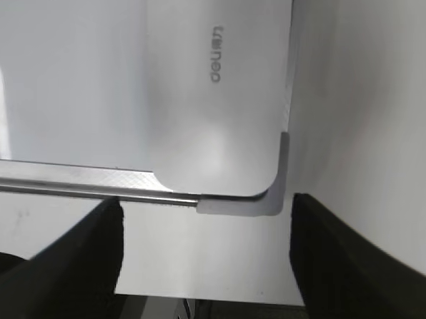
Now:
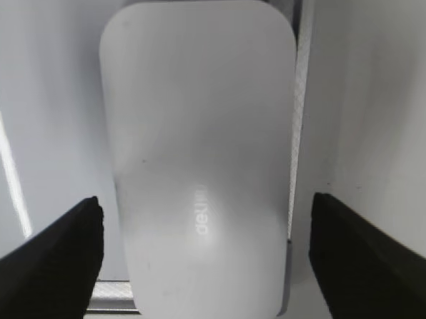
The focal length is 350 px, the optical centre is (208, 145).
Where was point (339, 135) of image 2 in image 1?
[334, 46]
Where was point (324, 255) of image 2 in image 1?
on the gripper
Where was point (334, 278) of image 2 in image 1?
on the gripper
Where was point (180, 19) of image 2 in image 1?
out of view
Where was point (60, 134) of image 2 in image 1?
[100, 22]
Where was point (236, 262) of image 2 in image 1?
[240, 119]
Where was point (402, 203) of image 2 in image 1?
[389, 115]
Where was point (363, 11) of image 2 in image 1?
out of view
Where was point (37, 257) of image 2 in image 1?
on the gripper
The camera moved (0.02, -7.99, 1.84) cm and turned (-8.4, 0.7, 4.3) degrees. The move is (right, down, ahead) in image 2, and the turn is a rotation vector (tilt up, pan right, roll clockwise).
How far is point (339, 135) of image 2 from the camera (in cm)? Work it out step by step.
In image 1: (334, 46)
Lens distortion: small
Without the rotation = (334, 46) rotated by (8.4, -0.7, -4.3) degrees = (326, -21)
Disparity in y = -21 - 135 = -156 px
Pixels from centre = -21 - 145 = -166 px
Depth = (focal length * move down - pixels from centre * move ahead) / disparity = (350 * (-7.99) - (-166) * 1.84) / (-156) = (-2796.5 - (-305.44)) / (-156) = -2491.06 / (-156) = 16.0 cm
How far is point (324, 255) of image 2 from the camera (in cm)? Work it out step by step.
In image 1: it moves with the camera, so can't triangulate
Depth by eye ≈ 10.6 cm
